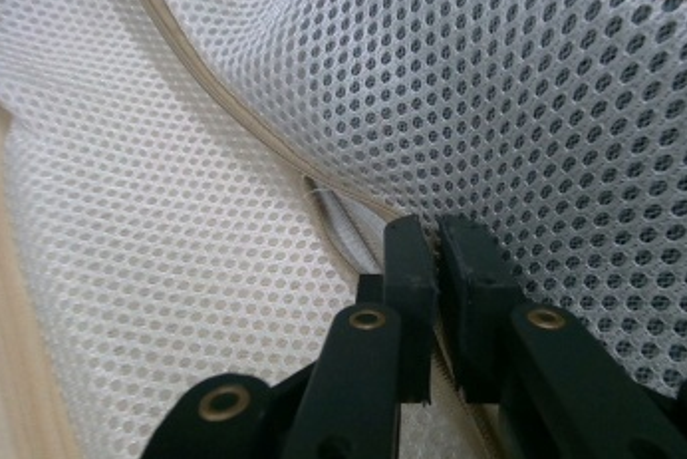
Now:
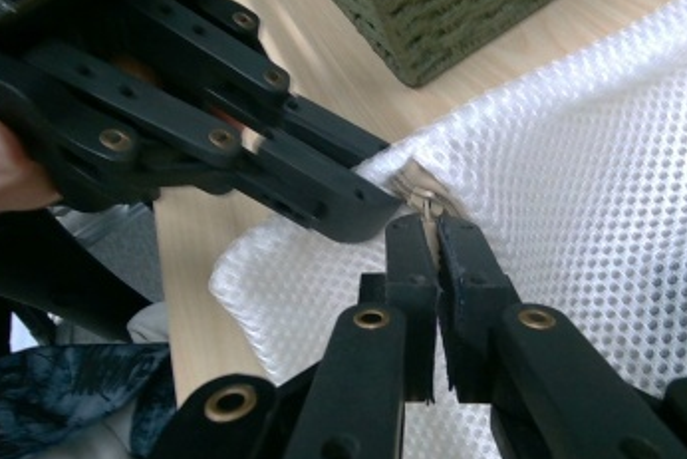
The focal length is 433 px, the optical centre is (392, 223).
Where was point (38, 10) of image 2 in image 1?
out of view
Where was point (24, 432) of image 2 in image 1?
out of view
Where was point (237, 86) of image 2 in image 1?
out of view
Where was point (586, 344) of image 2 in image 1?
on the gripper
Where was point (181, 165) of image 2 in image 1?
moved
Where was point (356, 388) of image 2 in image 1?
on the gripper
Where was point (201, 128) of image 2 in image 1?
out of view
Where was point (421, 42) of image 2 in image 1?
out of view
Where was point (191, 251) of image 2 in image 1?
out of view
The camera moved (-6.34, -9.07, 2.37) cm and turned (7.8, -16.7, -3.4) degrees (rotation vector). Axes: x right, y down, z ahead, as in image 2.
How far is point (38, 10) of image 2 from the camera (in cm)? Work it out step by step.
Same point in image 1: out of view, so can't triangulate
Depth ≈ 9.5 cm
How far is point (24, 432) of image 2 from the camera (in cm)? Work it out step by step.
Same point in image 1: out of view, so can't triangulate
Depth ≈ 22.4 cm
